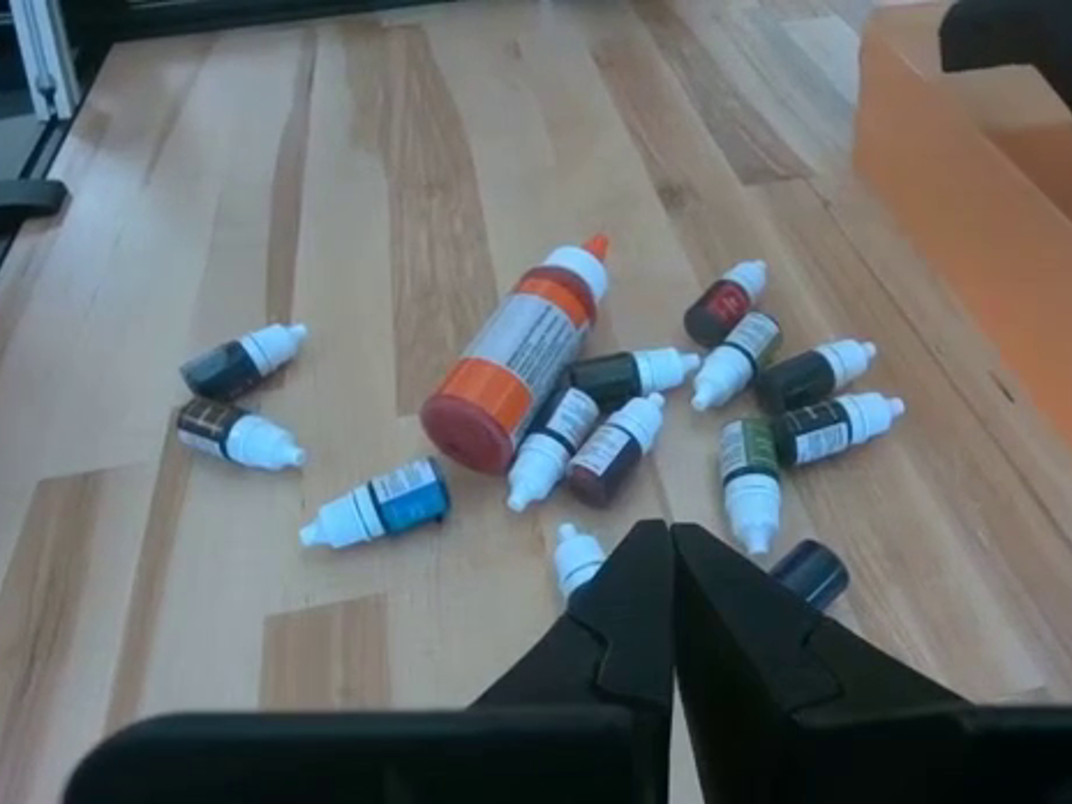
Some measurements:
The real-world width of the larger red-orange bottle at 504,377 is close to 3 cm.
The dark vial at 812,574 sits 22 cm from the camera.
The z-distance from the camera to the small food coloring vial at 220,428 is 26 cm.
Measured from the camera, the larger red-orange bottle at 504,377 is 25 cm away.
